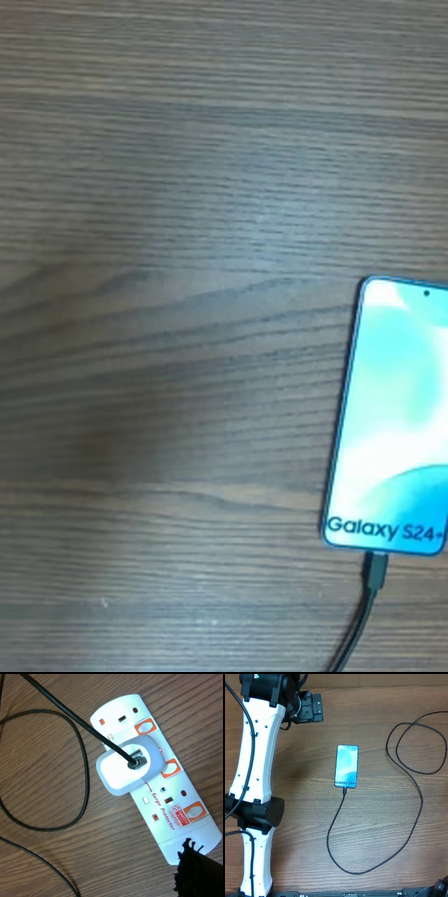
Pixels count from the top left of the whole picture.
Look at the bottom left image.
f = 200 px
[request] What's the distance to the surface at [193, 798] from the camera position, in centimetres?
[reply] approx. 23.4 cm
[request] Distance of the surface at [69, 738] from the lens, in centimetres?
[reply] approx. 28.7 cm
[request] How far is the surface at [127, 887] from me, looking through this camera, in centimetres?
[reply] approx. 28.4 cm
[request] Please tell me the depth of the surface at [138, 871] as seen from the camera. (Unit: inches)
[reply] approx. 11.0 in
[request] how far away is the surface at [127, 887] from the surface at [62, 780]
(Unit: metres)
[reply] approx. 0.176 m
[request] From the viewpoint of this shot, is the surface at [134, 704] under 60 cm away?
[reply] yes
